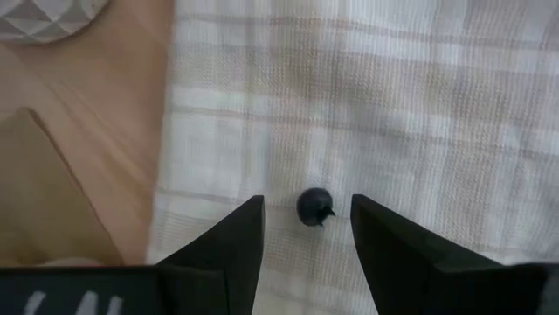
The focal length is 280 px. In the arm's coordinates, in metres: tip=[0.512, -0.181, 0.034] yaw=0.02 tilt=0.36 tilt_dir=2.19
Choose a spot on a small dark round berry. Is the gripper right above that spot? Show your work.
Small dark round berry: pixel (315, 207)
Where the gripper would land: (313, 204)
Gap right in the picture ~ 0.001 m
Gap up in the picture ~ -0.002 m
Picture right, in the arm's axes = (cos(yaw), sin(yaw)) = (cos(0.02), sin(0.02)) = (1.000, 0.020)
Picture up, in the arm's axes = (-sin(yaw), cos(yaw)) = (-0.020, 1.000)
Move = gap right * picture right + gap up * picture up = 0.001 * (1.000, 0.020) + (-0.002) * (-0.020, 1.000) = (0.001, -0.002) m
Goal = tip + move = (0.512, -0.181) + (0.001, -0.002) = (0.513, -0.183) m
Distance to move = sqrt(0.001**2 + (-0.002)**2) = 0.002 m
Lined up (within 0.02 m)? 0.002 < 0.02, so yes
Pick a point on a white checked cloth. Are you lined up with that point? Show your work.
White checked cloth: pixel (394, 96)
Where the gripper would land: (313, 204)
Gap right in the picture ~ 0.031 m
Gap up in the picture ~ 0.042 m
Picture right, in the arm's axes = (cos(yaw), sin(yaw)) = (cos(0.02), sin(0.02)) = (1.000, 0.020)
Picture up, in the arm's axes = (-sin(yaw), cos(yaw)) = (-0.020, 1.000)
Move = gap right * picture right + gap up * picture up = 0.031 * (1.000, 0.020) + 0.042 * (-0.020, 1.000) = (0.030, 0.043) m
Goal = tip + move = (0.512, -0.181) + (0.030, 0.043) = (0.542, -0.138) m
Distance to move = sqrt(0.030**2 + 0.043**2) = 0.052 m
Lined up (within 0.02 m)? 0.052 >= 0.02, so no
